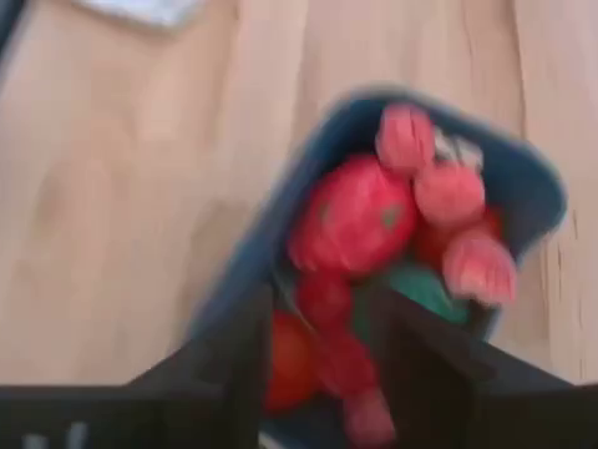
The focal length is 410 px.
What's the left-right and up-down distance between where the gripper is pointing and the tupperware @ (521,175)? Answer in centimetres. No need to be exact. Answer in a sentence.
To face the tupperware @ (521,175) head-on, the hand should translate 9 centimetres to the right and 2 centimetres up.

